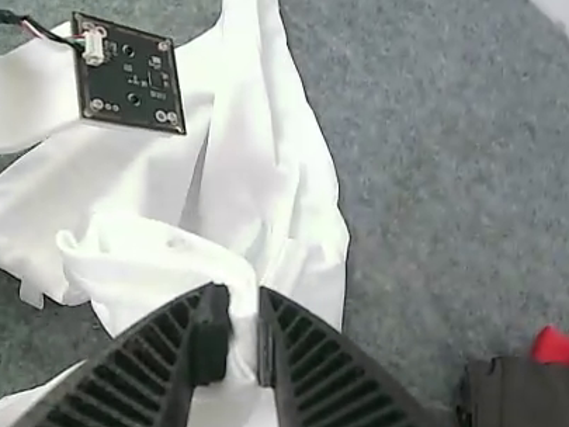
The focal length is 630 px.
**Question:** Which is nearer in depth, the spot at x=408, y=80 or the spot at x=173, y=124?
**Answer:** spot at x=173, y=124

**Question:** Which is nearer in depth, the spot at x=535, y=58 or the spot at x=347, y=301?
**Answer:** spot at x=347, y=301

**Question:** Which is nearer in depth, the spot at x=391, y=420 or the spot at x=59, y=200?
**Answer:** spot at x=391, y=420

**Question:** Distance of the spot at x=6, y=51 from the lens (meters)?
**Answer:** 0.352

